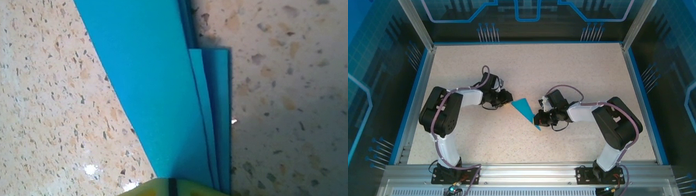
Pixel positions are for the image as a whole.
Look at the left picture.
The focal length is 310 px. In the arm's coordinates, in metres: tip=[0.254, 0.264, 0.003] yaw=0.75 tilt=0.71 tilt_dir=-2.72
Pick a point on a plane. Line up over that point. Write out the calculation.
Plane: pixel (123, 1)
Going straight down, the gripper lands at: (179, 192)
Offset right in the picture ≈ -0.016 m
Offset up in the picture ≈ 0.058 m
Picture right, in the arm's axes = (cos(yaw), sin(yaw)) = (cos(0.75), sin(0.75)) = (0.732, 0.682)
Picture up, in the arm's axes = (-sin(yaw), cos(yaw)) = (-0.682, 0.732)
Move = offset right × picture right + offset up × picture up = -0.016 × (0.732, 0.682) + 0.058 × (-0.682, 0.732) = (-0.051, 0.032) m
Target = tip + move = (0.254, 0.264) + (-0.051, 0.032) = (0.203, 0.296) m
Distance to move = √((-0.051)² + 0.032²) = 0.060 m
Lined up already (within 0.02 m)? 0.060 ≥ 0.02, so no
